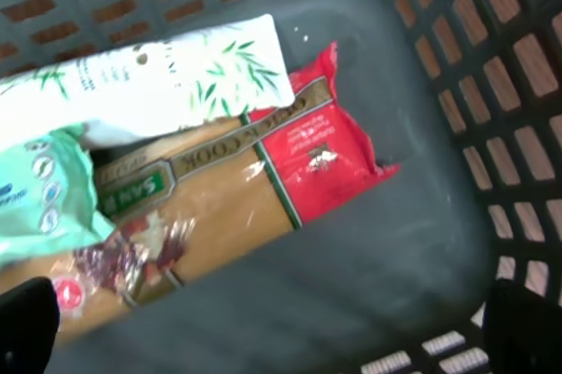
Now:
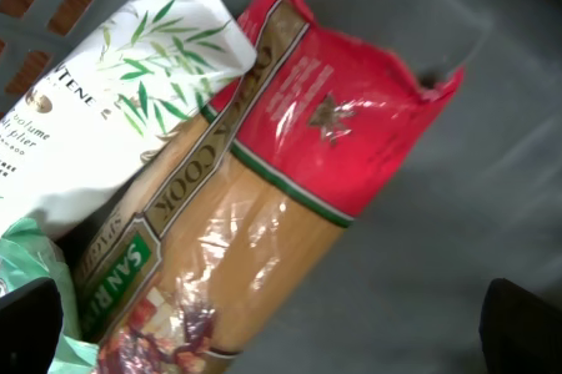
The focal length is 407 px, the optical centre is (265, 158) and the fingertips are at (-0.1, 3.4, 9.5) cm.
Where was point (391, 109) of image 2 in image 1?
[355, 168]
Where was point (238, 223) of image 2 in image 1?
[236, 194]
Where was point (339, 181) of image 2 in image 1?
[306, 196]
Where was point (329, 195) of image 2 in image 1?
[297, 202]
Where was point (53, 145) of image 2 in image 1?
[129, 86]
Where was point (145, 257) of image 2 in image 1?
[158, 189]
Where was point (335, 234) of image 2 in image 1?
[286, 230]
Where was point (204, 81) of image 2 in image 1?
[256, 99]
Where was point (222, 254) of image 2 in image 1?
[215, 209]
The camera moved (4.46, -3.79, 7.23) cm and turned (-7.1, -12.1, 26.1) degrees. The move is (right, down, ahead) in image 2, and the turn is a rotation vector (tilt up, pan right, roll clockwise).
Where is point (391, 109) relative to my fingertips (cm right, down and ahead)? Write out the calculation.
In image 1: (355, 168)
Lens distortion: small
Without the rotation = (355, 168) rotated by (7.1, 12.1, -26.1) degrees = (432, 53)
Disparity in y = 53 - 109 = -56 px
Pixels from centre = 53 - 158 = -105 px
Depth = (focal length · move down - pixels from centre · move ahead) / disparity = (407 · (-3.79) - (-105) · 7.23) / (-56) = (-1542.53 - (-759.15)) / (-56) = -783.38 / (-56) = 14.0 cm
Right of the camera = (x - centre x) · depth / focal length = (391 - 265) · 14.0 / 407 = 4.3 cm
Down from the camera = (y - centre y) · depth / focal length = (109 - 158) · 14.0 / 407 = -1.7 cm
From the fingertips = (right, down, depth) - fingertips = (4.3, -1.7, 14.0) - (-0.1, 3.4, 9.5) = (4.4, -5.1, 4.5) cm
Between the fingers? no
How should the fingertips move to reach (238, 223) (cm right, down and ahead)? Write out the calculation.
In image 1: (236, 194)
Lens distortion: small
Without the rotation = (236, 194) rotated by (7.1, 12.1, -26.1) degrees = (327, 135)
Disparity in x = 327 - 238 = 89 px
Pixels from centre = 327 - 265 = 62 px
Depth = (focal length · move right - pixels from centre · move ahead) / disparity = (407 · 4.46 - 62 · 7.23) / 89 = (1815.22 - 448.26) / 89 = 1366.96 / 89 = 15.4 cm
Right of the camera = (x - centre x) · depth / focal length = (238 - 265) · 15.4 / 407 = -1.0 cm
Down from the camera = (y - centre y) · depth / focal length = (223 - 158) · 15.4 / 407 = 2.5 cm
From the fingertips = (right, down, depth) - fingertips = (-1.0, 2.5, 15.4) - (-0.1, 3.4, 9.5) = (-0.9, -0.9, 5.9) cm
Between the fingers? no
